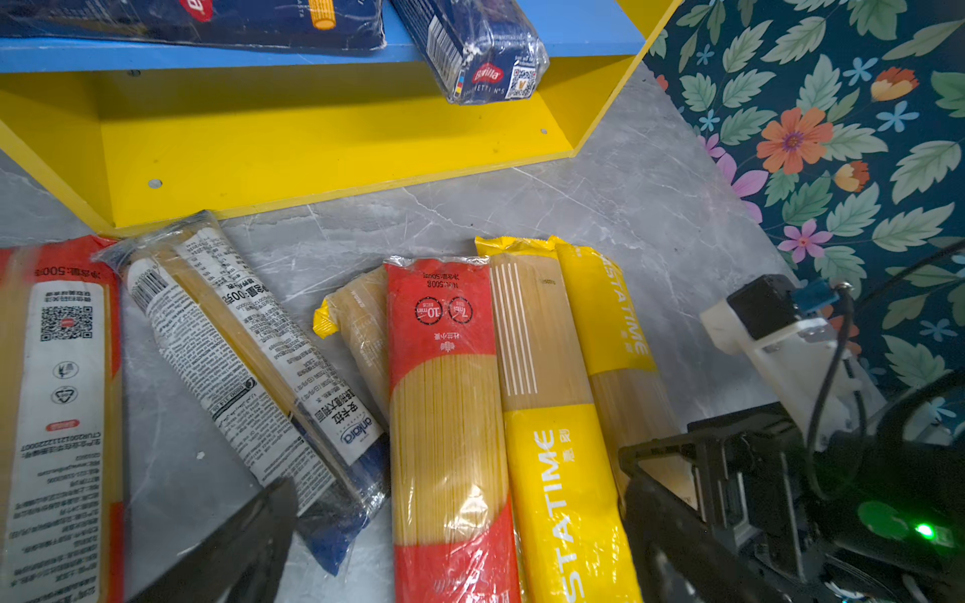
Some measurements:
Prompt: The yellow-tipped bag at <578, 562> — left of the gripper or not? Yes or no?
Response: No

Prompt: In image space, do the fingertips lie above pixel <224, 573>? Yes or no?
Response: Yes

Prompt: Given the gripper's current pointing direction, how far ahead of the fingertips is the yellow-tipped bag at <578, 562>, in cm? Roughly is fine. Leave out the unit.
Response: 7

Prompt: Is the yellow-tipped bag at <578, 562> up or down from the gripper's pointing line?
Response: down

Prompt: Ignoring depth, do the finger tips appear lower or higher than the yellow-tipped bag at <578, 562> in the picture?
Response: Higher

